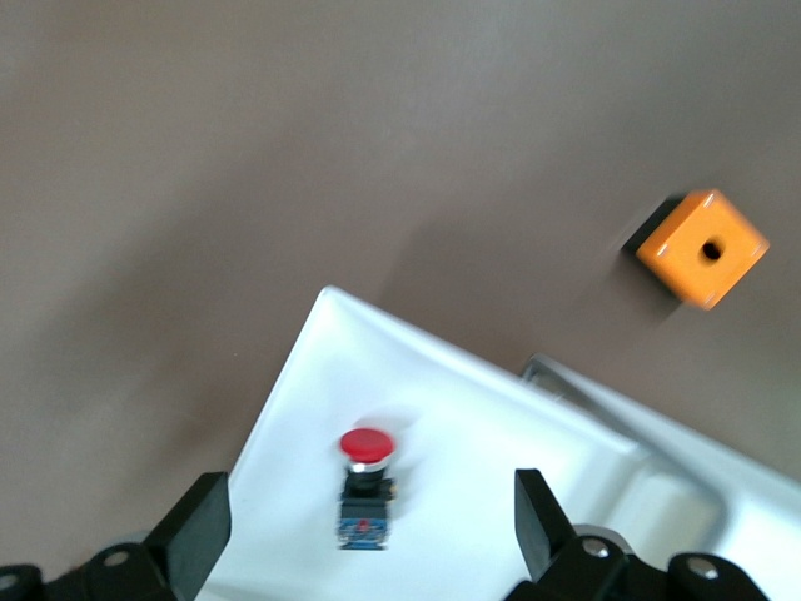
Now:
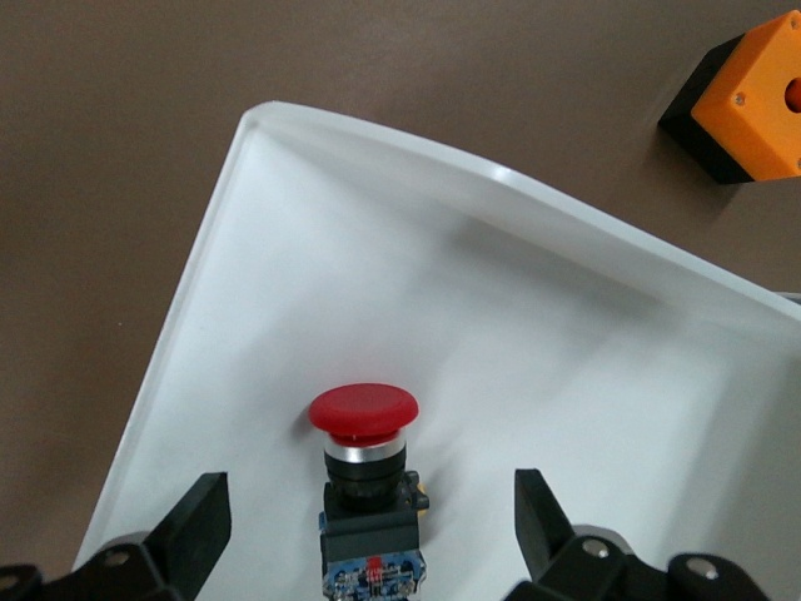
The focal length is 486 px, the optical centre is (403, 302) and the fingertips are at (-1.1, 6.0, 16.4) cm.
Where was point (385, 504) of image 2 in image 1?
[373, 494]
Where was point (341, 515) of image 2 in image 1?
[350, 495]
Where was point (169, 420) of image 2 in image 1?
[270, 434]
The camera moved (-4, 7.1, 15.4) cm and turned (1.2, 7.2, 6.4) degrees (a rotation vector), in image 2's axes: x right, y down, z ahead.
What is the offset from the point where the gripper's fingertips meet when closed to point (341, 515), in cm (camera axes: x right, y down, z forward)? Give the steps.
Same point in image 1: (350, 495)
Lens distortion: small
Corrected for the turn = (350, 495) rotated by (-1.2, -7.2, -6.4) degrees = (310, 519)
Shift in x = 310 - 341 = -31 px
Pixels from centre = 310 - 403 = -93 px
Depth = (focal length * move right - pixels from centre * move ahead) / shift = (486 * (-4) - (-93) * 15.4) / (-31) = (-1944 - (-1432.2)) / (-31) = -511.8 / (-31) = 16.5 cm
Right of the camera = (x - centre x) * depth / focal length = (341 - 403) * 16.5 / 486 = -2.1 cm
Down from the camera = (y - centre y) * depth / focal length = (515 - 302) * 16.5 / 486 = 7.2 cm
From the fingertips = (right, down, depth) - fingertips = (-2.1, 7.2, 16.5) - (-1.1, 6.0, 16.4) = (-1.0, 1.2, 0.1) cm
Between the fingers? maybe
